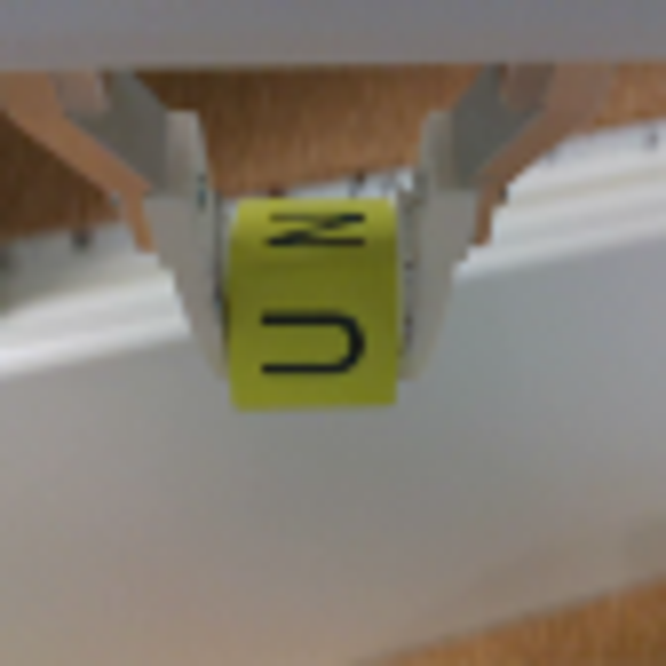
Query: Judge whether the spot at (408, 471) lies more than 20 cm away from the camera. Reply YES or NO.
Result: YES
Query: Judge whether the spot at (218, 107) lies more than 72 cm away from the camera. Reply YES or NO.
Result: NO
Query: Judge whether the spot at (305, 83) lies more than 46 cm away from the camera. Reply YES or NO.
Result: NO
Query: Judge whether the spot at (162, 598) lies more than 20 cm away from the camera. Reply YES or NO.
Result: YES
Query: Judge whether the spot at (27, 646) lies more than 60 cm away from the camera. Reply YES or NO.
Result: NO
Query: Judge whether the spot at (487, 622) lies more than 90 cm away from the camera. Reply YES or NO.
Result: NO
